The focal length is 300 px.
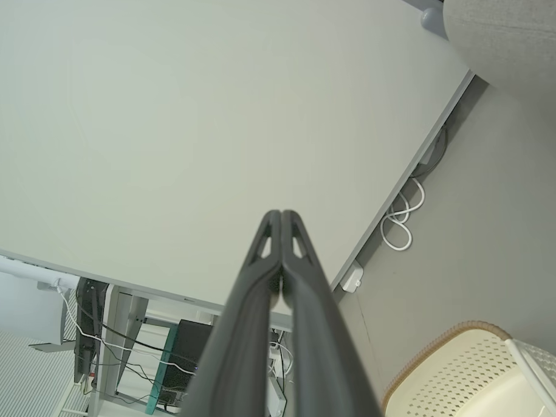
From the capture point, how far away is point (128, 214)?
806 millimetres

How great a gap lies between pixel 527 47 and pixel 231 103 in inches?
21.37

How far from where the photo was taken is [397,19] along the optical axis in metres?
0.590

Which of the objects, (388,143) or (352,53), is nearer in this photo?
(352,53)

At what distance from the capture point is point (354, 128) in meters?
0.707

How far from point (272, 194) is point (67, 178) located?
0.516 meters

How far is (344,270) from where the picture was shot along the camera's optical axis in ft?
3.082

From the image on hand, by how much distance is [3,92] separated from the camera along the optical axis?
62.3 centimetres

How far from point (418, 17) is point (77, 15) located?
2.240 feet

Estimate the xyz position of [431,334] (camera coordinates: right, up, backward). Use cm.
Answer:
(33.2, -27.3, -63.5)

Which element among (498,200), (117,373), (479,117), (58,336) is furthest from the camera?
(117,373)

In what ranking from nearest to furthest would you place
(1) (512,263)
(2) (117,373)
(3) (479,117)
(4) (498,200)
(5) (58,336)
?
(1) (512,263), (4) (498,200), (3) (479,117), (5) (58,336), (2) (117,373)

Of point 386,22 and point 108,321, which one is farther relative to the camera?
point 108,321

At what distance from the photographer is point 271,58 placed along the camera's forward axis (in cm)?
62.0

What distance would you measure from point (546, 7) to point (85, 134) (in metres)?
0.808

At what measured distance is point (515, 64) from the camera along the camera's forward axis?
26.4 centimetres

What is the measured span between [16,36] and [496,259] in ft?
3.397

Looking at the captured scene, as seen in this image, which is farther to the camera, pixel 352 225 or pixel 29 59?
pixel 352 225

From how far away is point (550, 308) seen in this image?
435 mm

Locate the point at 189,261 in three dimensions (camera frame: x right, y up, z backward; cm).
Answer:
(-26.6, -15.8, -90.3)

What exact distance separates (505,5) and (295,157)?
0.522 meters

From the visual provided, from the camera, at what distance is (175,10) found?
0.567m

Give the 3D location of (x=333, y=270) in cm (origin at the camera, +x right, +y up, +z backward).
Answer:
(17.4, -19.7, -94.0)
